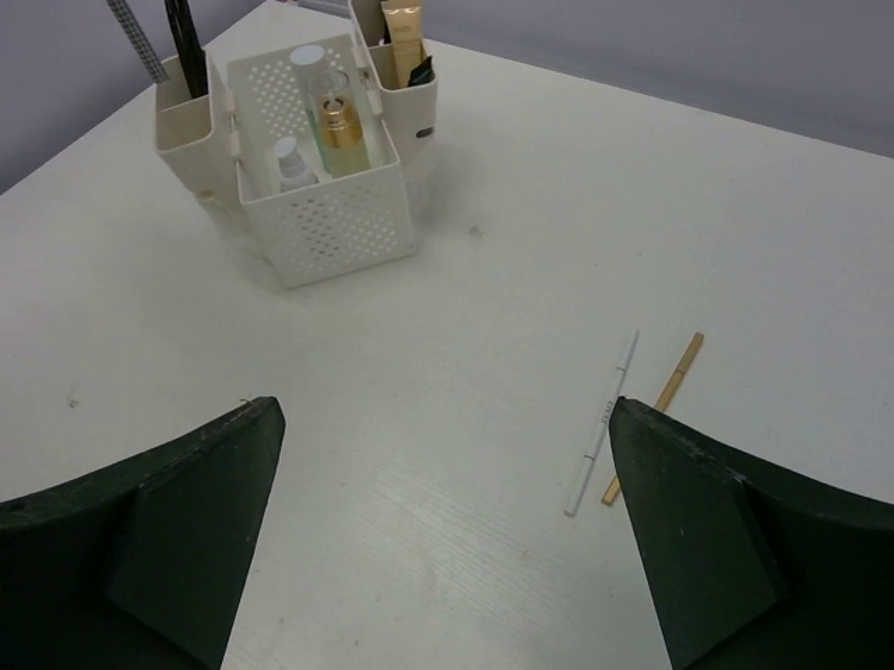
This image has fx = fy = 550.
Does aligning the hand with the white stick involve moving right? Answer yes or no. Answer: Yes
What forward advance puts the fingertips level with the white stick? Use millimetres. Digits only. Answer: 164
